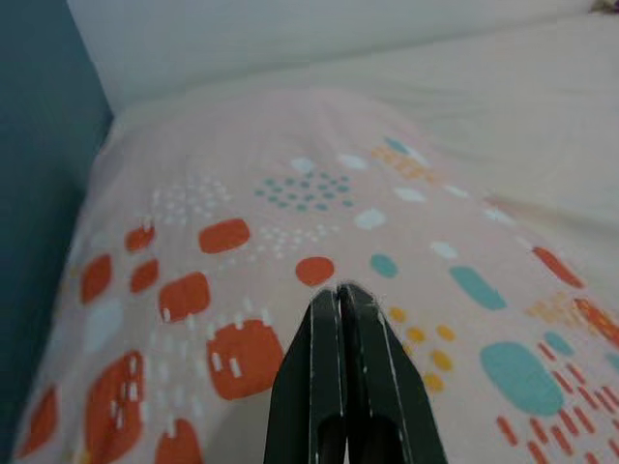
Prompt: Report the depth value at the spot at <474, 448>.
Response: around 14.1 cm

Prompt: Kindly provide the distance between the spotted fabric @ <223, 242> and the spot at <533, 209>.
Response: around 36.1 cm

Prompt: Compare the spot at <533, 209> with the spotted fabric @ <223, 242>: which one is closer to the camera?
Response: the spotted fabric @ <223, 242>

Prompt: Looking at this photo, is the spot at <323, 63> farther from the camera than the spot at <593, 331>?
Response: yes

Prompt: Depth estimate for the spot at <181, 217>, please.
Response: around 25.7 cm

